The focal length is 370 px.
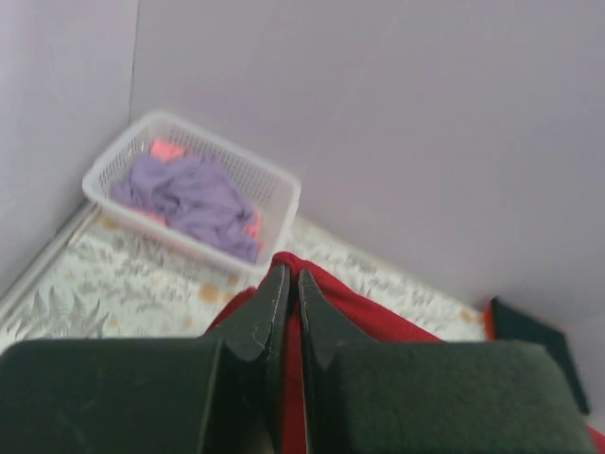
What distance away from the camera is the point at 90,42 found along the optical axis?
20.30 inches

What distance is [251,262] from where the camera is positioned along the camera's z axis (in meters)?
0.702

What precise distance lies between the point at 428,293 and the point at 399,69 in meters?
0.543

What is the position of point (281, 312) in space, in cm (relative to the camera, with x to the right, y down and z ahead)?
(-0.4, 2.2, 9.9)

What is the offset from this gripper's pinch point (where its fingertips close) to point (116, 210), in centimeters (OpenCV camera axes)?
(-28.2, -5.0, 43.7)

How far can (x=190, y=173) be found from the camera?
0.726m

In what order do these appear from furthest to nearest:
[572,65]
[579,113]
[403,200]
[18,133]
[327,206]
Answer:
[327,206] > [403,200] > [579,113] > [572,65] > [18,133]

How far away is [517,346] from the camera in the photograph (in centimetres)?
3.4

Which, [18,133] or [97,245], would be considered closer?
[18,133]

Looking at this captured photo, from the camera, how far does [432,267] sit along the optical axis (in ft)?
2.954

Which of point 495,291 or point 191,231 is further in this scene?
point 495,291

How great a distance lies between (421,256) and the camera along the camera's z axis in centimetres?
88.6

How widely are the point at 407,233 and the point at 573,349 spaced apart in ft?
1.782

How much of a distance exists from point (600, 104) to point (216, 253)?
0.662m

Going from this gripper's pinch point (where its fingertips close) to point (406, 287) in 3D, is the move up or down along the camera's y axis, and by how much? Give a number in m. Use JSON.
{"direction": "down", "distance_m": 0.119}

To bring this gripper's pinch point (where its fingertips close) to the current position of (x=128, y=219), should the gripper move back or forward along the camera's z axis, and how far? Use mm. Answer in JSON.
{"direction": "forward", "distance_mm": 457}

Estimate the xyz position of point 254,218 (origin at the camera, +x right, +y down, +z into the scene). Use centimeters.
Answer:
(-8.4, -2.6, 77.4)

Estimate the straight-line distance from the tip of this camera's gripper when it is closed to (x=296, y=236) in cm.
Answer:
69.7

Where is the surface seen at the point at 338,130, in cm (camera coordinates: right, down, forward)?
(8.4, -19.0, 70.7)

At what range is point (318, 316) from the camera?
9.3cm

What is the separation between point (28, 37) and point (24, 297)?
376 millimetres

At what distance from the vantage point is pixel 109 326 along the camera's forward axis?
1.907ft

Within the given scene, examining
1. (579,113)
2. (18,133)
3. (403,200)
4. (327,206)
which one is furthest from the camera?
(327,206)

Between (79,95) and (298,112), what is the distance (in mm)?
361

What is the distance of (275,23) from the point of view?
1.943ft

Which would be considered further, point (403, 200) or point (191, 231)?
point (403, 200)

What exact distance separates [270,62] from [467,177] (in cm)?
42.8
